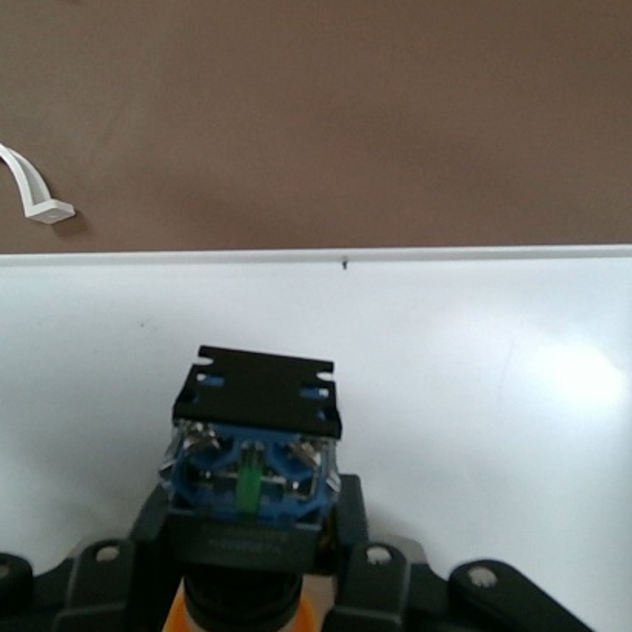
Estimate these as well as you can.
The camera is 39.6 centimetres above the table.
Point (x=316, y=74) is 0.0 centimetres above the table.
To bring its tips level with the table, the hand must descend 22.9 centimetres.
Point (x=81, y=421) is 20.9 centimetres above the table.
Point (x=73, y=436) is 20.8 centimetres above the table.
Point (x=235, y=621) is 26.3 centimetres above the table.
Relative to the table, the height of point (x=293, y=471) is 27.2 centimetres.
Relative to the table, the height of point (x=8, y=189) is 0.0 centimetres.
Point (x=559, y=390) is 20.9 centimetres above the table.
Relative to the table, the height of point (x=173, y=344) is 21.4 centimetres.
